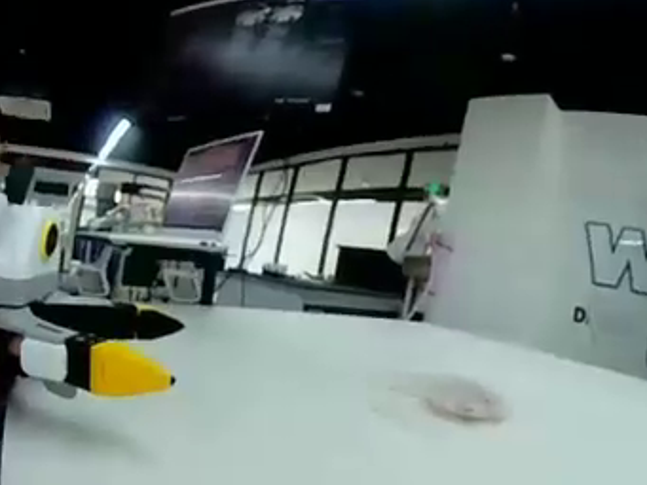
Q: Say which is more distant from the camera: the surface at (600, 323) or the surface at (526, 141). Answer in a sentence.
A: Between the surface at (600, 323) and the surface at (526, 141), the greater distance from the camera belongs to the surface at (526, 141).
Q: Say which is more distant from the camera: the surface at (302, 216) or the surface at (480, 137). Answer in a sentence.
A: Between the surface at (302, 216) and the surface at (480, 137), the greater distance from the camera belongs to the surface at (302, 216).
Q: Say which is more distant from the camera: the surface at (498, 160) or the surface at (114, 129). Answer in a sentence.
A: Between the surface at (498, 160) and the surface at (114, 129), the greater distance from the camera belongs to the surface at (114, 129).
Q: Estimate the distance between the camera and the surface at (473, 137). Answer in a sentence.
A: The camera depth at the surface at (473, 137) is 3.24 meters.
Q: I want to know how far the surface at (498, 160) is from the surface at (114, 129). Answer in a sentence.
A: In the real scene, the surface at (498, 160) and the surface at (114, 129) are separated by 4.86 meters, point to point.
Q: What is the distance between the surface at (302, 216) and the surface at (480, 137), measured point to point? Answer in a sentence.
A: The straight-line distance between the surface at (302, 216) and the surface at (480, 137) is 2.87 meters.
